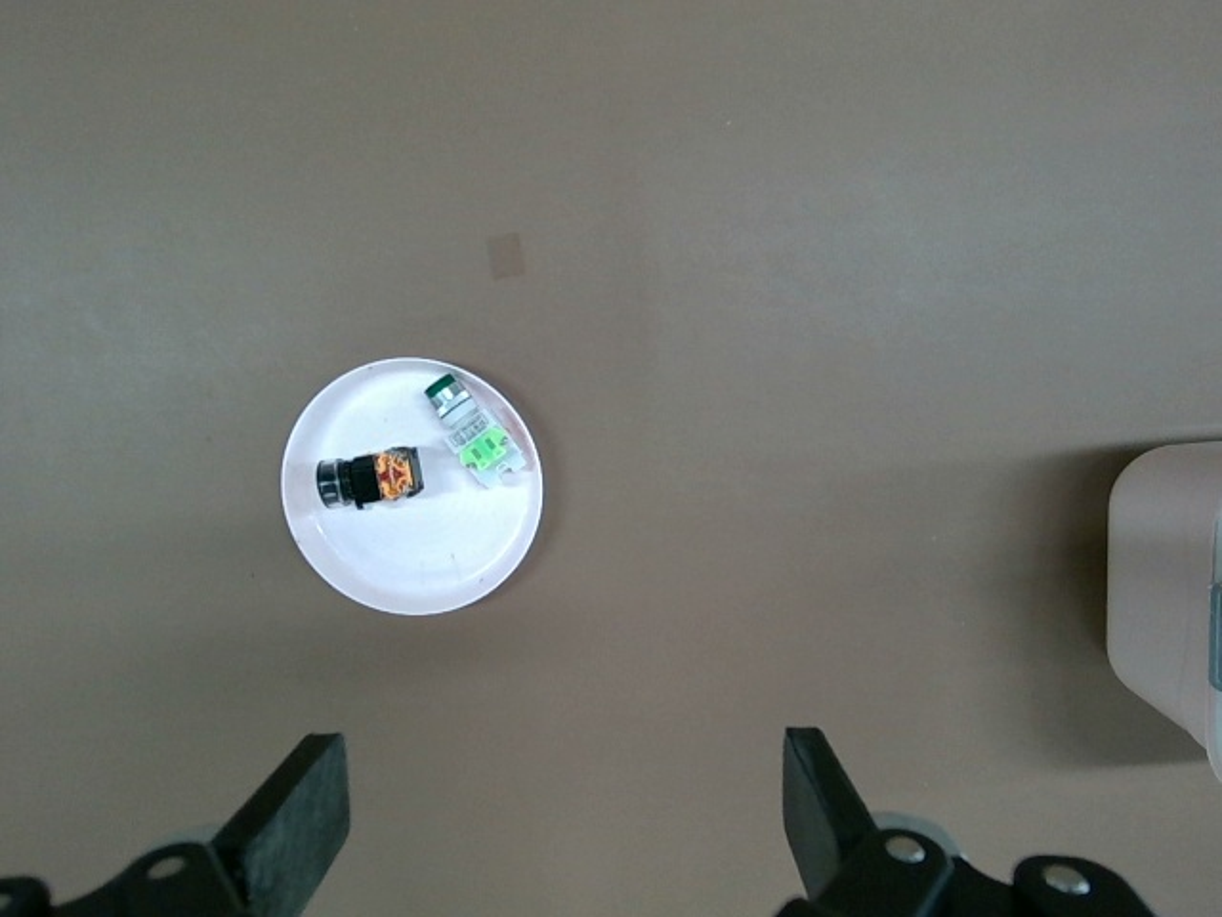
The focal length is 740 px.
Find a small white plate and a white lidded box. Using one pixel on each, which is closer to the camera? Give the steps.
Small white plate: pixel (421, 570), depth ≈ 54.9 cm
White lidded box: pixel (1169, 574), depth ≈ 47.7 cm
Depths: 47.7 < 54.9
Answer: white lidded box
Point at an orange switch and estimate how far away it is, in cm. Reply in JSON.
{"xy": [373, 478], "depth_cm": 51.1}
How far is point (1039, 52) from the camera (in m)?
0.516
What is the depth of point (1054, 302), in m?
0.538
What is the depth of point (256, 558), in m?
0.547
